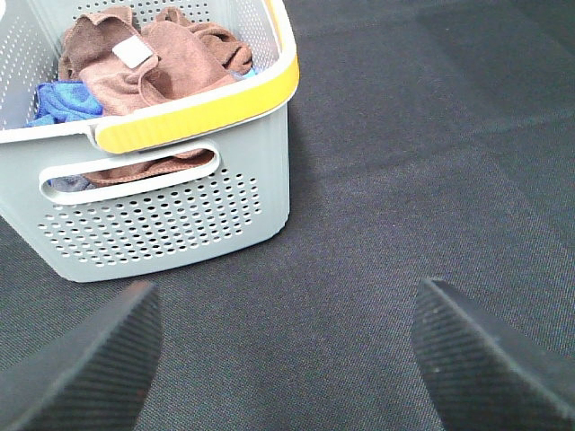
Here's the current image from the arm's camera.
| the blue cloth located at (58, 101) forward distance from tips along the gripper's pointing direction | 38 cm |
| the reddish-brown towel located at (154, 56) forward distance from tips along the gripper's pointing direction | 41 cm |
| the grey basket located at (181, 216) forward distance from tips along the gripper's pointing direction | 23 cm |
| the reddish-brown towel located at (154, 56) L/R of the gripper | left |
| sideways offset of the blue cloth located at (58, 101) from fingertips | left 23 cm |
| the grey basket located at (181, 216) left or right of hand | left |
